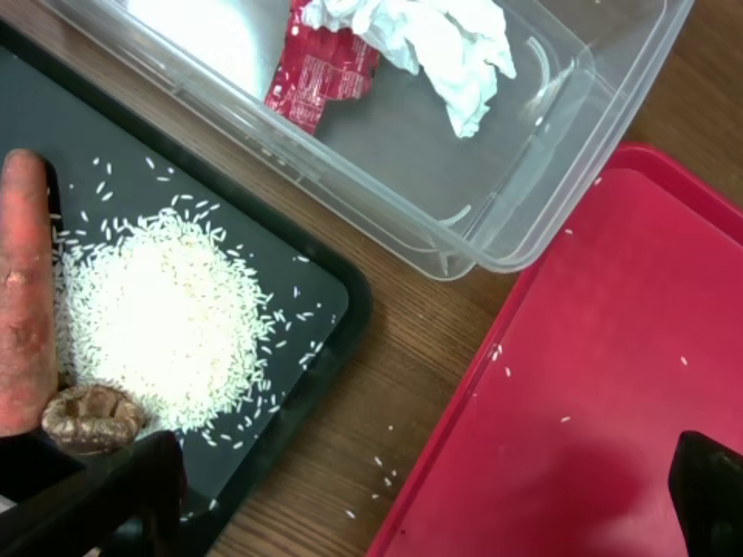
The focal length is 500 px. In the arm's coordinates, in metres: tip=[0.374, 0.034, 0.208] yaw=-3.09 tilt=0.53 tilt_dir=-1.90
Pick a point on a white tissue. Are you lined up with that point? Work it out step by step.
White tissue: at (441, 36)
Going straight down, the gripper lands at: (354, 345)
Offset right in the image ≈ 0.044 m
Offset up in the image ≈ 0.182 m
Image right, in the arm's axes = (cos(yaw), sin(yaw)) = (cos(-3.09), sin(-3.09)) = (-0.999, -0.052)
Image up, in the arm's axes = (-sin(yaw), cos(yaw)) = (0.052, -0.999)
Move = offset right * image right + offset up * image up = 0.044 * (-0.999, -0.052) + 0.182 * (0.052, -0.999) = (-0.034, -0.184) m
Goal = tip + move = (0.374, 0.034) + (-0.034, -0.184) = (0.340, -0.150) m
Distance to move = sqrt((-0.034)^2 + (-0.184)^2) = 0.187 m
Lined up (within 0.02 m)? 0.187 >= 0.02, so no
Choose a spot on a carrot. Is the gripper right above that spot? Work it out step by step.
Carrot: at (13, 373)
Going straight down, the gripper lands at: (354, 345)
Offset right in the image ≈ -0.167 m
Offset up in the image ≈ -0.009 m
Image right, in the arm's axes = (cos(yaw), sin(yaw)) = (cos(-3.09), sin(-3.09)) = (-0.999, -0.052)
Image up, in the arm's axes = (-sin(yaw), cos(yaw)) = (0.052, -0.999)
Move = offset right * image right + offset up * image up = -0.167 * (-0.999, -0.052) + (-0.009) * (0.052, -0.999) = (0.166, 0.018) m
Goal = tip + move = (0.374, 0.034) + (0.166, 0.018) = (0.540, 0.052) m
Distance to move = sqrt(0.166^2 + 0.018^2) = 0.167 m
Lined up (within 0.02 m)? 0.167 >= 0.02, so no
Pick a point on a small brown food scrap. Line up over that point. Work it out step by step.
Small brown food scrap: at (92, 418)
Going straight down, the gripper lands at: (354, 345)
Offset right in the image ≈ -0.134 m
Offset up in the image ≈ -0.034 m
Image right, in the arm's axes = (cos(yaw), sin(yaw)) = (cos(-3.09), sin(-3.09)) = (-0.999, -0.052)
Image up, in the arm's axes = (-sin(yaw), cos(yaw)) = (0.052, -0.999)
Move = offset right * image right + offset up * image up = -0.134 * (-0.999, -0.052) + (-0.034) * (0.052, -0.999) = (0.132, 0.041) m
Goal = tip + move = (0.374, 0.034) + (0.132, 0.041) = (0.506, 0.075) m
Distance to move = sqrt(0.132^2 + 0.041^2) = 0.138 m
Lined up to begin with (within 0.02 m)? 0.138 >= 0.02, so no
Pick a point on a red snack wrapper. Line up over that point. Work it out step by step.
Red snack wrapper: at (328, 62)
Going straight down, the gripper lands at: (354, 345)
Offset right in the image ≈ -0.020 m
Offset up in the image ≈ 0.162 m
Image right, in the arm's axes = (cos(yaw), sin(yaw)) = (cos(-3.09), sin(-3.09)) = (-0.999, -0.052)
Image up, in the arm's axes = (-sin(yaw), cos(yaw)) = (0.052, -0.999)
Move = offset right * image right + offset up * image up = -0.020 * (-0.999, -0.052) + 0.162 * (0.052, -0.999) = (0.028, -0.161) m
Goal = tip + move = (0.374, 0.034) + (0.028, -0.161) = (0.402, -0.127) m
Distance to move = sqrt(0.028^2 + (-0.161)^2) = 0.163 m
Lined up to begin with (within 0.02 m)? 0.163 >= 0.02, so no
